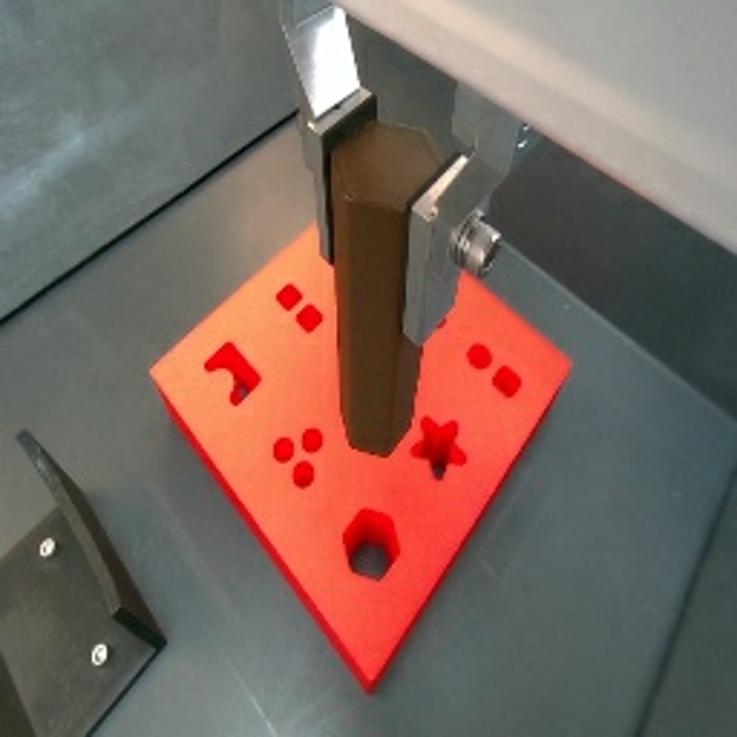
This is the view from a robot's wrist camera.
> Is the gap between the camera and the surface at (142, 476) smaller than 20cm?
no
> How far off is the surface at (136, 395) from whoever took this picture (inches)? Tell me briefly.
The surface at (136, 395) has a depth from the camera of 15.0in.
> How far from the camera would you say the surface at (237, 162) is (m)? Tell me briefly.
Measured from the camera, the surface at (237, 162) is 0.520m away.
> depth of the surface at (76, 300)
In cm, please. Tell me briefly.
Measured from the camera, the surface at (76, 300) is 42.6cm away.
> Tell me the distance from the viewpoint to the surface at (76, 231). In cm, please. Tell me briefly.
The surface at (76, 231) is at a depth of 43.8cm.
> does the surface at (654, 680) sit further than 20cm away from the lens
yes
